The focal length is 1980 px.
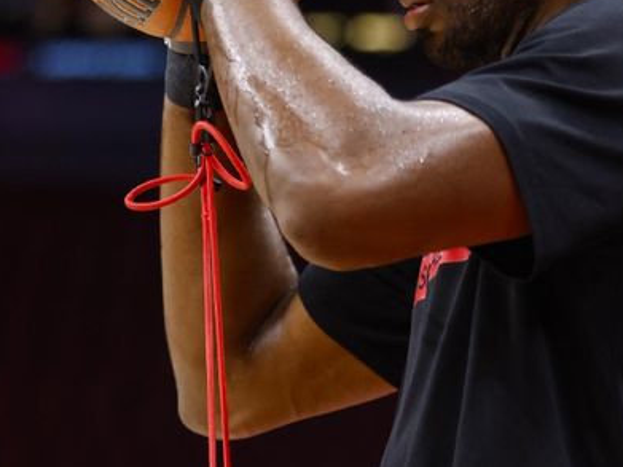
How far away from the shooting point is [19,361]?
40.9 feet

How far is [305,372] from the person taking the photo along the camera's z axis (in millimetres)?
2490

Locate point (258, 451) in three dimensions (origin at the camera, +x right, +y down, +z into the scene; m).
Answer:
(-0.32, 1.33, 12.13)

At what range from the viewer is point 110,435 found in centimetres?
1204

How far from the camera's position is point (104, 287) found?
12794 mm

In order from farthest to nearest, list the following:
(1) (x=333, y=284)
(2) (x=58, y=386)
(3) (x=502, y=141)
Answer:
(2) (x=58, y=386) → (1) (x=333, y=284) → (3) (x=502, y=141)

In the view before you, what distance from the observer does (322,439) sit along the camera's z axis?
12.1m

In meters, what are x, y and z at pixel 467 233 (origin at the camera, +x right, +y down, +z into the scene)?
(0.14, 0.00, 1.80)

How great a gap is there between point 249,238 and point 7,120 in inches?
397

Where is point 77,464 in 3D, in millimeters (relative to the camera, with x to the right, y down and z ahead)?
(-1387, 1368, 11861)

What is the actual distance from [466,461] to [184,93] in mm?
723

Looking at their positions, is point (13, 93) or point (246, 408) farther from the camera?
point (13, 93)

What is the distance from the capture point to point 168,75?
2.44m

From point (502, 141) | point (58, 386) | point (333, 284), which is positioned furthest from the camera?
point (58, 386)

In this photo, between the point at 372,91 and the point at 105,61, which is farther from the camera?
the point at 105,61

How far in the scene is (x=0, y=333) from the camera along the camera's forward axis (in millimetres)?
12628

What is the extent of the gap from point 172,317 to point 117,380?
9.83 m

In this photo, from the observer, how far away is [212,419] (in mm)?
2189

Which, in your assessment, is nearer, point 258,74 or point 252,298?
point 258,74

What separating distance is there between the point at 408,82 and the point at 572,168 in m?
10.3

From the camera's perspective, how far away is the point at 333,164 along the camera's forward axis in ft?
5.87

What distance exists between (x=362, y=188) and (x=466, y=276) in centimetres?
26

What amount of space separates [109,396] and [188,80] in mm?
9960
